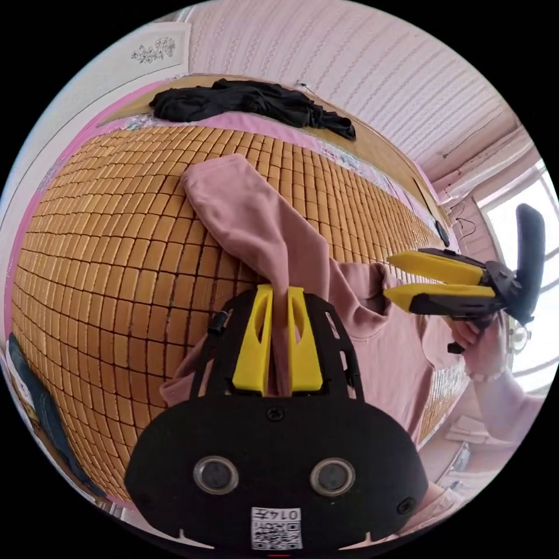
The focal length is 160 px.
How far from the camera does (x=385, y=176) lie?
0.471 m

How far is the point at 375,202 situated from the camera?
360 mm

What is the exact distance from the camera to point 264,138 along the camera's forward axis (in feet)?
0.943

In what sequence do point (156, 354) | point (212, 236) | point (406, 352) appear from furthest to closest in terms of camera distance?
point (406, 352)
point (212, 236)
point (156, 354)

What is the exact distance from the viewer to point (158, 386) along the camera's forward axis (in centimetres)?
12.6

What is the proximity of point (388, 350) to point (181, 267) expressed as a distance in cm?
33.5

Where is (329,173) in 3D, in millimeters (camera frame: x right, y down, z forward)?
(111, -256, 316)

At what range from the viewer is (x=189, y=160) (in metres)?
0.210

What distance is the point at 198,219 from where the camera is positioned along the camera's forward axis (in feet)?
0.624

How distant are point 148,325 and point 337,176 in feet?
1.485

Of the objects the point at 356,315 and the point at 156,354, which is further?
the point at 356,315

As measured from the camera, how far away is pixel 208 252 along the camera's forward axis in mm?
184

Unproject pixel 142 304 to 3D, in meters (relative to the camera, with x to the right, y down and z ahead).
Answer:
(-0.153, 0.020, 0.143)

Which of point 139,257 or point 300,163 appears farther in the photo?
point 300,163

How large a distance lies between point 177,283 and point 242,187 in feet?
0.514

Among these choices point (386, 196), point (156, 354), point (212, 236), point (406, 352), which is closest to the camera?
point (156, 354)

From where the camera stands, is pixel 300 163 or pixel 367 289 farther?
pixel 300 163

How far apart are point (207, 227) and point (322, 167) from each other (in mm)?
305

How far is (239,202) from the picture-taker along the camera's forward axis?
198mm

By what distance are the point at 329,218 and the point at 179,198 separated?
0.801 feet

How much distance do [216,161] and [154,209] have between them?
4.78 inches

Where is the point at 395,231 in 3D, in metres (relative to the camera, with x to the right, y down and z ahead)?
(0.306, -0.145, 0.360)

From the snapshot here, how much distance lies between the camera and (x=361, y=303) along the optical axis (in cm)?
22.8
